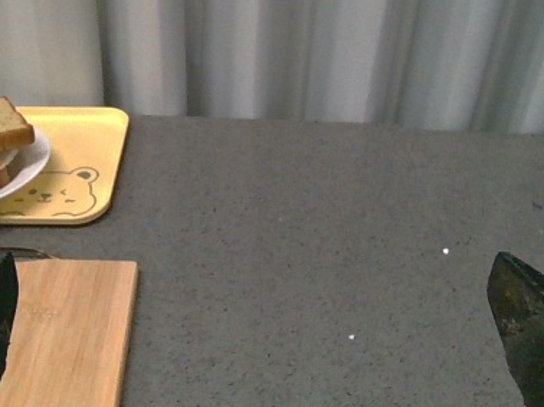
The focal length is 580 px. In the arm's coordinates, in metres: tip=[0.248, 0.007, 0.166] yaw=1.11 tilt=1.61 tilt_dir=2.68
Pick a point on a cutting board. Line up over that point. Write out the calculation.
Cutting board: at (56, 404)
Spot straight below the gripper: below the image
Gap right in the image ≈ -0.104 m
Gap up in the image ≈ 0.166 m
Image right, in the arm's axes = (cos(yaw), sin(yaw)) = (cos(1.11), sin(1.11)) = (0.445, 0.896)
Image up, in the arm's axes = (-sin(yaw), cos(yaw)) = (-0.896, 0.445)
Move = gap right * image right + gap up * image up = -0.104 * (0.445, 0.896) + 0.166 * (-0.896, 0.445) = (-0.195, -0.019) m
New position = tip + move = (0.248, 0.007) + (-0.195, -0.019) = (0.053, -0.012) m
Distance to move = sqrt((-0.195)^2 + (-0.019)^2) = 0.196 m
Lined up to begin with (within 0.02 m)? 0.196 >= 0.02, so no
